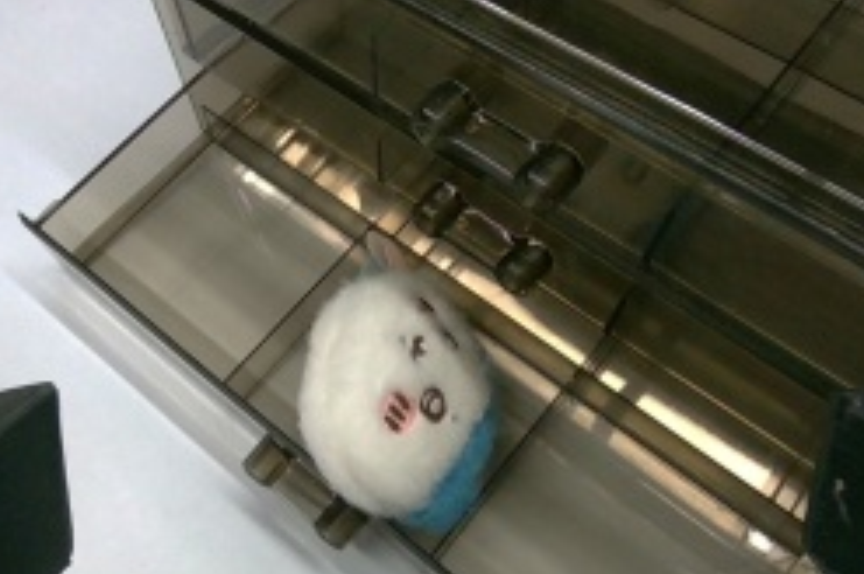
The straight-line distance between the small plush toy at (397, 386) and the drawer at (690, 292) is 6.3 centimeters.
Along the camera's viewing axis, the drawer at (690, 292) is 15.0 centimeters out.
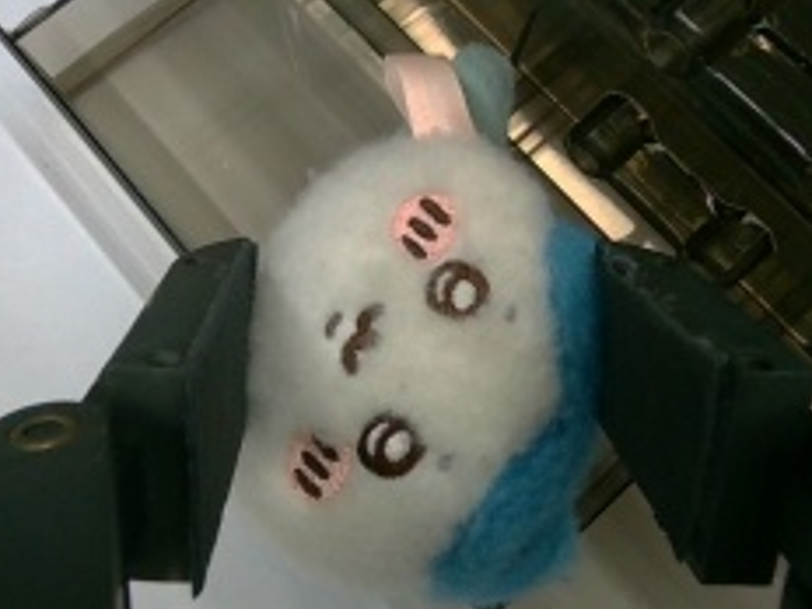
Along the camera's viewing axis, the small plush toy is 8.6 centimeters out.
